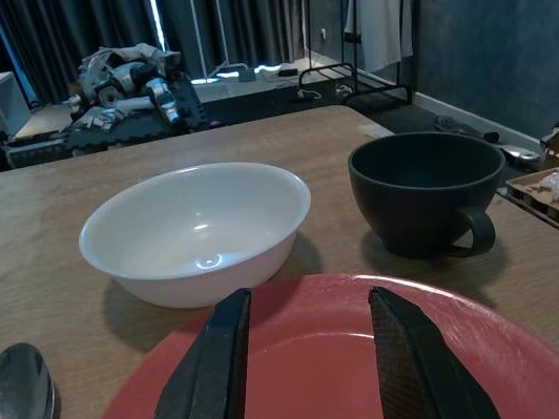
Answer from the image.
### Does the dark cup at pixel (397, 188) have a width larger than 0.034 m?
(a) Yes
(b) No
(a)

